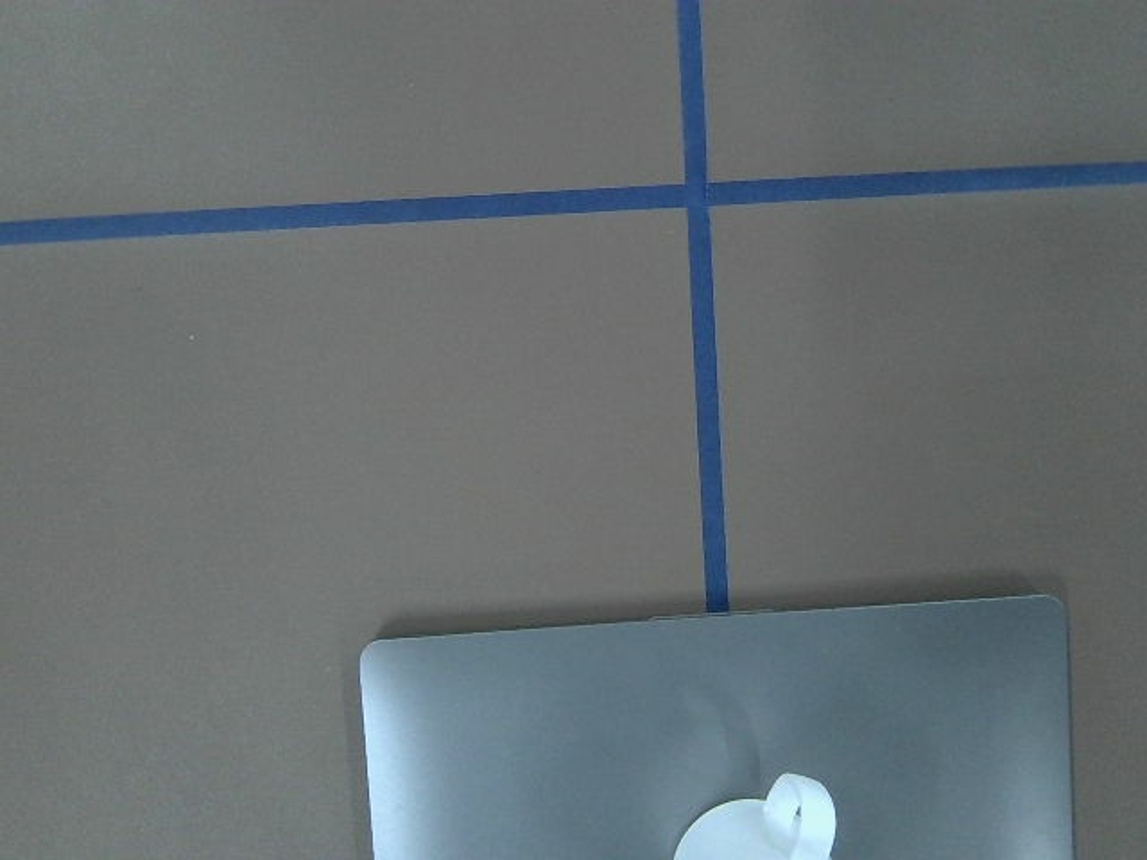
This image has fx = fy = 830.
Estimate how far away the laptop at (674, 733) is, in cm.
36.3
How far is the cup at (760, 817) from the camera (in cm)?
34.5
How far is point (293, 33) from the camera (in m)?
0.36
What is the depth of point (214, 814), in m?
0.37
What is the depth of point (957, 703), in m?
0.36
